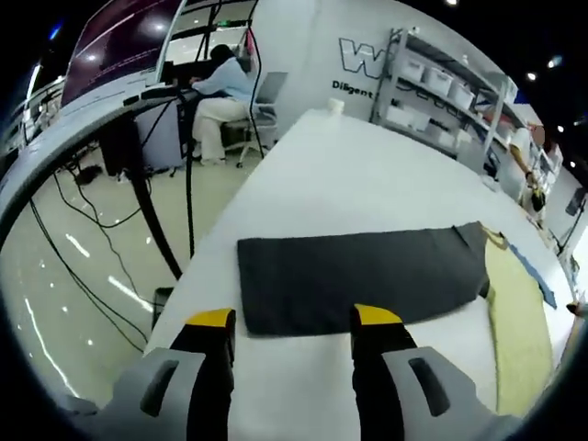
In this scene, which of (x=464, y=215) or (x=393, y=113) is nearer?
(x=464, y=215)

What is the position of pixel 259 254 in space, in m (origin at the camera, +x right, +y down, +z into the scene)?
(-0.034, 0.031, 0.170)

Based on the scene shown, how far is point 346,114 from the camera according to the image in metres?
2.23

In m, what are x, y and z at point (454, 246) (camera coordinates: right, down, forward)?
(0.236, 0.040, 0.222)

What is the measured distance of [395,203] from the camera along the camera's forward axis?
28.5 cm

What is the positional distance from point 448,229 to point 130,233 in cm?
172.5

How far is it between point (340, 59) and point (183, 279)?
2.71 metres

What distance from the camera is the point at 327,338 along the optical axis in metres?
0.12

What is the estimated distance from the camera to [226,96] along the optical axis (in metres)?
1.42

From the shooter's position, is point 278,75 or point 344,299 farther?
point 278,75

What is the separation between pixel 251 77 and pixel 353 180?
90.99 inches

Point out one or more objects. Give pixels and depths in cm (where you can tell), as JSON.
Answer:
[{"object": "cup", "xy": [335, 106], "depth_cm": 69.4}, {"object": "dark grey rectangular sheet", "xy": [358, 276], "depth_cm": 16.9}, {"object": "dark stand", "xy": [138, 184], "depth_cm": 31.5}, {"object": "desk", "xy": [138, 96]}]

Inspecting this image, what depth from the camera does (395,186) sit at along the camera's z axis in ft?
1.10

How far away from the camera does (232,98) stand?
1416 millimetres

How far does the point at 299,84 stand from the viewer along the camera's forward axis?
6.540 feet

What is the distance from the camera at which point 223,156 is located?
1854 mm

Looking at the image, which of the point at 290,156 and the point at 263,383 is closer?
the point at 263,383

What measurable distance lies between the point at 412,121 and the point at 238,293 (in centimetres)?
252.6
